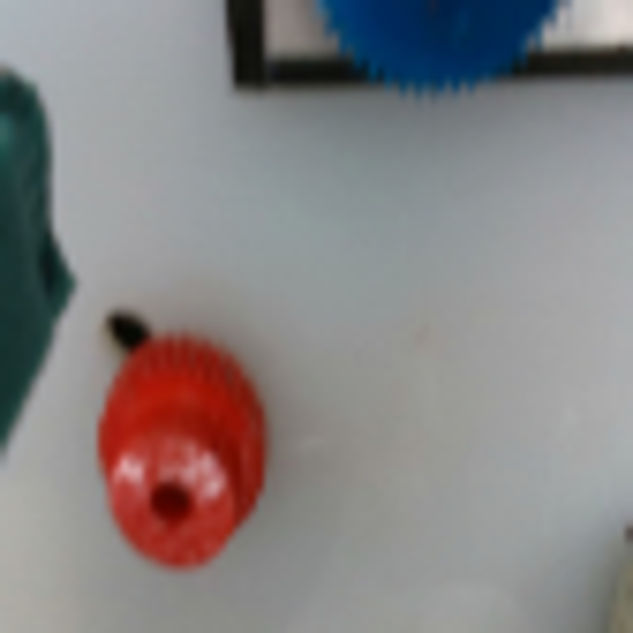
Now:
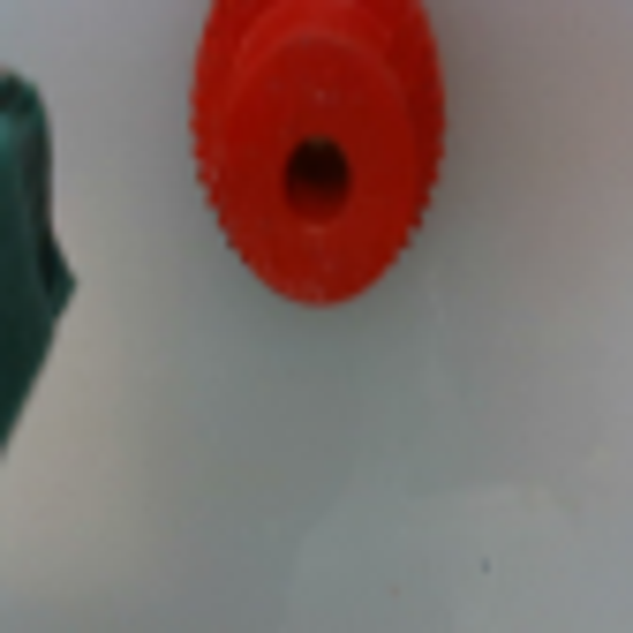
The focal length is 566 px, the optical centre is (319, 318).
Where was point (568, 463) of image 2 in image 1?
out of view
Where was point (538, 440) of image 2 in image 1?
out of view
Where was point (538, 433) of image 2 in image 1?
out of view
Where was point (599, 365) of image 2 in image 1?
out of view
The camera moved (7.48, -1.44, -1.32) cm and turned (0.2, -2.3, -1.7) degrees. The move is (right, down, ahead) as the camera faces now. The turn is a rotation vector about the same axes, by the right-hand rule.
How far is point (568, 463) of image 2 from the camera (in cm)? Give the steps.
Match in image 1: out of view, so can't triangulate
Depth ≈ 25.7 cm
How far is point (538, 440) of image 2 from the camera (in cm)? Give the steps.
Match in image 1: out of view, so can't triangulate
Depth ≈ 25.5 cm
